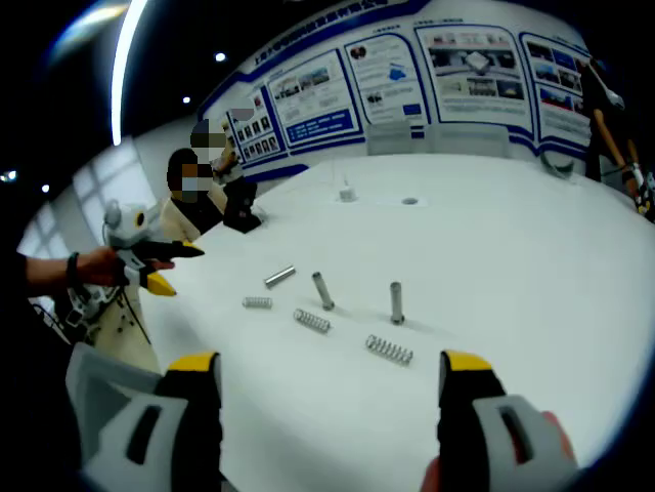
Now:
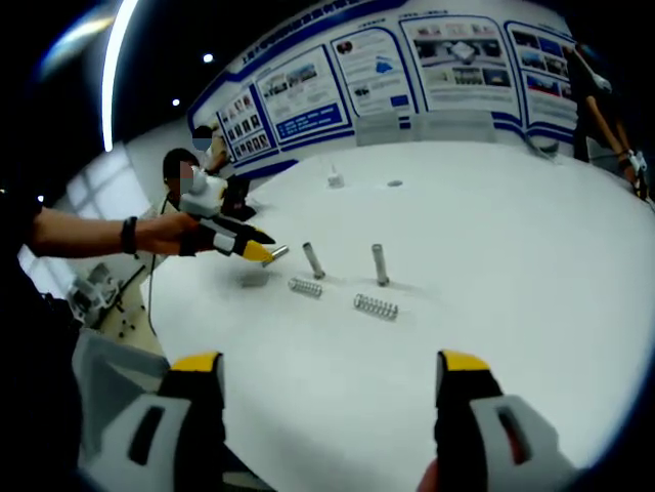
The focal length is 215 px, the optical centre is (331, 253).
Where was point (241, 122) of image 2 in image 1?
[251, 123]
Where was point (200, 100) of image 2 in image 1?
[210, 99]
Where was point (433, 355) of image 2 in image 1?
hidden
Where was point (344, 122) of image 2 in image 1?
[355, 128]
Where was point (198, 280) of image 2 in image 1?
[197, 297]
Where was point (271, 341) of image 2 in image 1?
[275, 377]
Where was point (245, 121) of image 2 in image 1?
[255, 122]
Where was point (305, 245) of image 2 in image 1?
[315, 275]
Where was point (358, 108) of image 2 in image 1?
[370, 115]
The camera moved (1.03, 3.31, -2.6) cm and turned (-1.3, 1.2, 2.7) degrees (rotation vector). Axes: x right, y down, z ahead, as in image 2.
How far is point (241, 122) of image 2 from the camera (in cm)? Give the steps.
Same point in image 1: (251, 123)
Lens distortion: too large to triangulate
Depth ≈ 269.7 cm
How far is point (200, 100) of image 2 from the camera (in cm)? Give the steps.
Same point in image 1: (210, 99)
Lens distortion: too large to triangulate
Depth ≈ 274.8 cm
